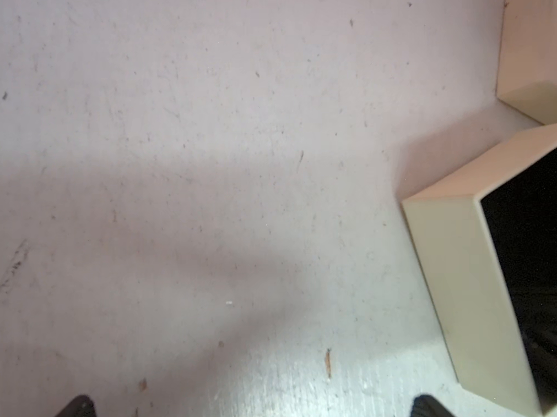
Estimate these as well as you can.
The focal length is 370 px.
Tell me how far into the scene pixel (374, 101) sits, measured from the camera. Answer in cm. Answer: Somewhere near 15.6cm.
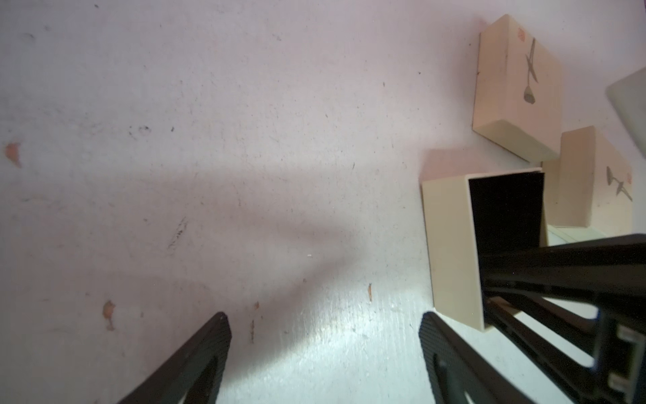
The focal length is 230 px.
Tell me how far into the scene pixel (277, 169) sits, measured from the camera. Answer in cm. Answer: Somewhere near 11.8cm.
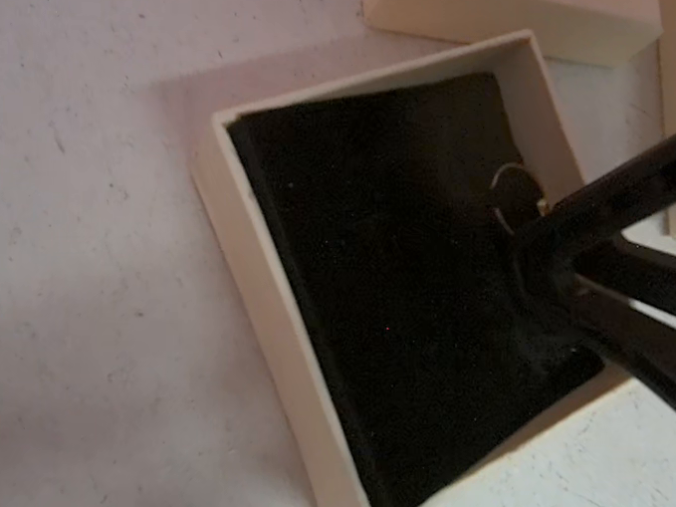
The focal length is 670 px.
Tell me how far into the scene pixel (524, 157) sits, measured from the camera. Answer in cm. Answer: Somewhere near 16.7cm.
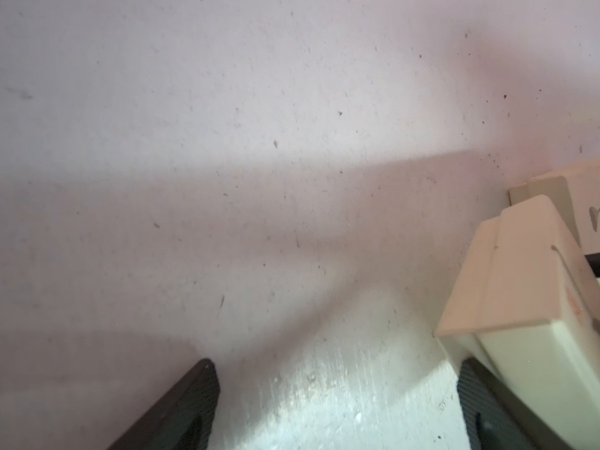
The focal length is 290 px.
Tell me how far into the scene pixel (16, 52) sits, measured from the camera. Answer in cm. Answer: Somewhere near 8.6cm.
